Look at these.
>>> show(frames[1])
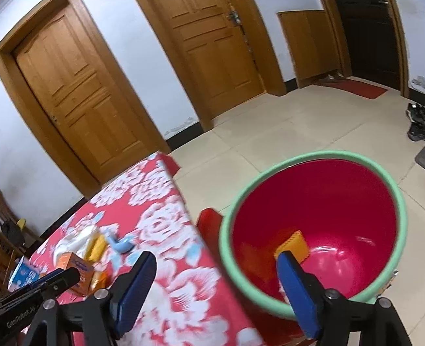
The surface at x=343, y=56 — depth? 170.8 cm
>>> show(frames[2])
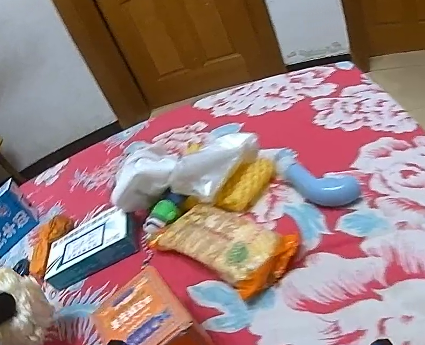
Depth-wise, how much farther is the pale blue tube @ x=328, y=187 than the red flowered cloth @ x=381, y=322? 7.1 cm
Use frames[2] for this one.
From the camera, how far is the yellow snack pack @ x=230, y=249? 18.7 cm
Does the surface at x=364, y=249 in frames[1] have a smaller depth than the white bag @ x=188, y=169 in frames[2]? no
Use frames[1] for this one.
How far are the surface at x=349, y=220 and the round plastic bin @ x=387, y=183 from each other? 16.0 cm
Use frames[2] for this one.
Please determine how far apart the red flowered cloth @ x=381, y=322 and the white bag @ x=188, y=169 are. 15.9 cm
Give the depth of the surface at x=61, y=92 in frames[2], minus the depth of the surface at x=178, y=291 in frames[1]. 160.3 cm
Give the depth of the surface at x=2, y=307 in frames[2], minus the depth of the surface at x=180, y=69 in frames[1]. -133.7 cm
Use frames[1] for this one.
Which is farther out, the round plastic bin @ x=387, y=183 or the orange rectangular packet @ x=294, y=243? the orange rectangular packet
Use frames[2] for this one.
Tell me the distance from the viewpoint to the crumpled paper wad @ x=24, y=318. 17.4 cm
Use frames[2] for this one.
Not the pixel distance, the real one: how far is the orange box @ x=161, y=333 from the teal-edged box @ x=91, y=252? 13.4 cm
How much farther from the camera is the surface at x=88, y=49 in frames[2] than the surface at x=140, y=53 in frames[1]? 31.3 cm
